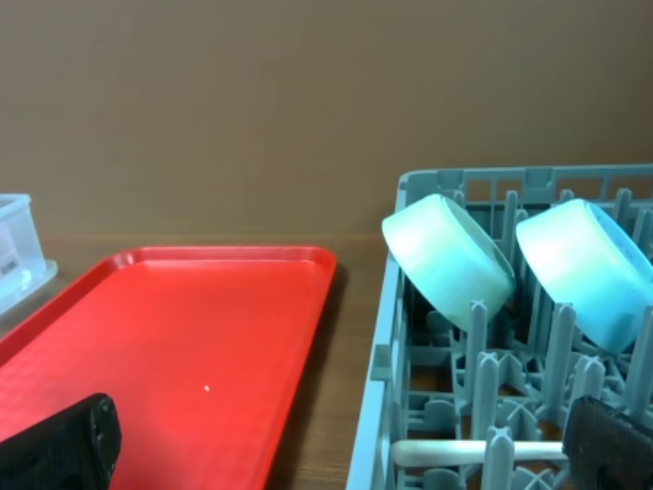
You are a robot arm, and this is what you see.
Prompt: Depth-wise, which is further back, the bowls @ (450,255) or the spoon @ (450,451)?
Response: The bowls is further away.

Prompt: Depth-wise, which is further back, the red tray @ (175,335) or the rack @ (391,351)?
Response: The red tray is further away.

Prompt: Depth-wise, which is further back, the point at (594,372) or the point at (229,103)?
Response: The point at (229,103) is further away.

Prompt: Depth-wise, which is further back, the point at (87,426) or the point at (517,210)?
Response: The point at (517,210) is further away.

